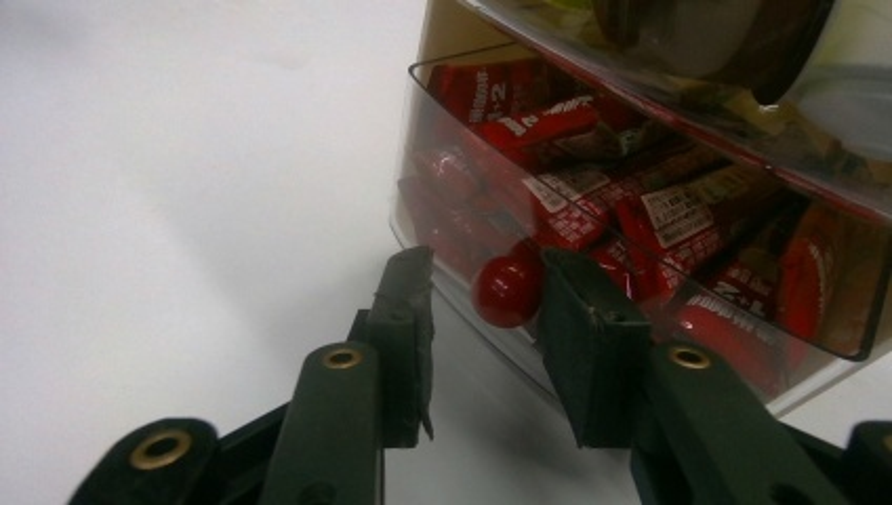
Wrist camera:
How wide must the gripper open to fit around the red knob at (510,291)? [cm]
1.3 centimetres
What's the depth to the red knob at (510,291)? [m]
0.089 metres
